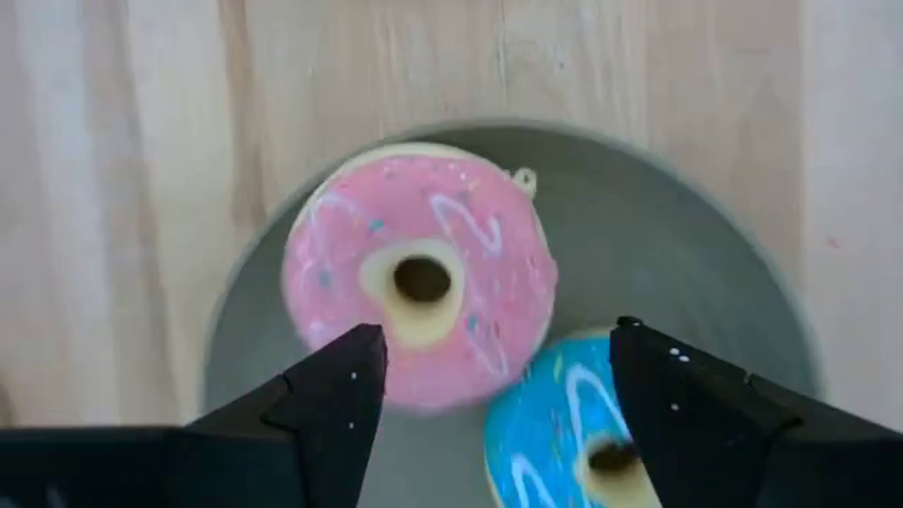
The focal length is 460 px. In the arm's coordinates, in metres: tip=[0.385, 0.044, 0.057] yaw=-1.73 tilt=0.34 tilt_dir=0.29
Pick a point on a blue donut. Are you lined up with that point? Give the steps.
Blue donut: pixel (570, 432)
Spot straight below the gripper: (501, 320)
Gap right in the image ≈ 0.021 m
Gap up in the image ≈ -0.034 m
Image right, in the arm's axes = (cos(yaw), sin(yaw)) = (cos(-1.73), sin(-1.73)) = (-0.159, -0.987)
Image up, in the arm's axes = (-sin(yaw), cos(yaw)) = (0.987, -0.159)
Move = gap right × image right + gap up × image up = 0.021 × (-0.159, -0.987) + (-0.034) × (0.987, -0.159) = (-0.037, -0.015) m
New position = tip + move = (0.385, 0.044) + (-0.037, -0.015) = (0.348, 0.029) m
Length of the move = √((-0.037)² + (-0.015)²) = 0.040 m
Lined up (within 0.02 m)? 0.040 ≥ 0.02, so no
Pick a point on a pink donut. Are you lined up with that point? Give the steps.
Pink donut: pixel (419, 277)
Spot straight below the gripper: (501, 320)
Gap right in the image ≈ -0.024 m
Gap up in the image ≈ 0.010 m
Image right, in the arm's axes = (cos(yaw), sin(yaw)) = (cos(-1.73), sin(-1.73)) = (-0.159, -0.987)
Image up, in the arm's axes = (-sin(yaw), cos(yaw)) = (0.987, -0.159)
Move = gap right × image right + gap up × image up = -0.024 × (-0.159, -0.987) + 0.010 × (0.987, -0.159) = (0.014, 0.022) m
New position = tip + move = (0.385, 0.044) + (0.014, 0.022) = (0.399, 0.066) m
Length of the move = √(0.014² + 0.022²) = 0.026 m
Lined up (within 0.02 m)? 0.026 ≥ 0.02, so no
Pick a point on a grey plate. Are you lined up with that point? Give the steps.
Grey plate: pixel (704, 268)
Spot straight below the gripper: (501, 320)
Gap right in the image ≈ 0.065 m
Gap up in the image ≈ 0.012 m
Image right, in the arm's axes = (cos(yaw), sin(yaw)) = (cos(-1.73), sin(-1.73)) = (-0.159, -0.987)
Image up, in the arm's axes = (-sin(yaw), cos(yaw)) = (0.987, -0.159)
Move = gap right × image right + gap up × image up = 0.065 × (-0.159, -0.987) + 0.012 × (0.987, -0.159) = (0.002, -0.066) m
New position = tip + move = (0.385, 0.044) + (0.002, -0.066) = (0.387, -0.022) m
Length of the move = √(0.002² + (-0.066)²) = 0.066 m
Lined up (within 0.02 m)? 0.066 ≥ 0.02, so no
